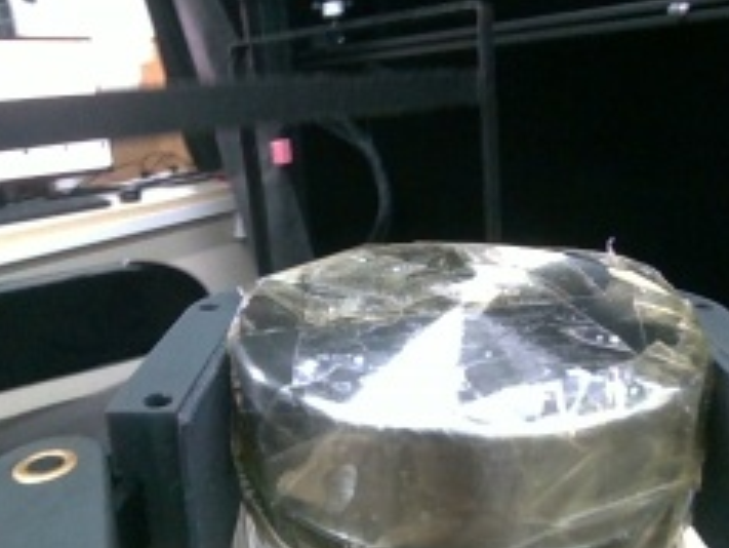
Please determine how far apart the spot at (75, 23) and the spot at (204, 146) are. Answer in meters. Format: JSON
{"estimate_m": 1.15}
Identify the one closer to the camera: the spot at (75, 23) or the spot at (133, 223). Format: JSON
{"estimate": "spot at (133, 223)"}
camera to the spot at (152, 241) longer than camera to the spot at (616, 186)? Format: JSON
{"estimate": true}
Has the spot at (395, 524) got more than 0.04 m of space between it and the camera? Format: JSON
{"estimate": true}
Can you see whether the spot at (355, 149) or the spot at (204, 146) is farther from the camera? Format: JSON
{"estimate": "spot at (204, 146)"}
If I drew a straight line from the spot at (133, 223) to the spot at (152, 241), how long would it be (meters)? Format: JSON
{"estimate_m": 0.06}
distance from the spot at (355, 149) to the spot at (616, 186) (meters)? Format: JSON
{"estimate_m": 0.66}
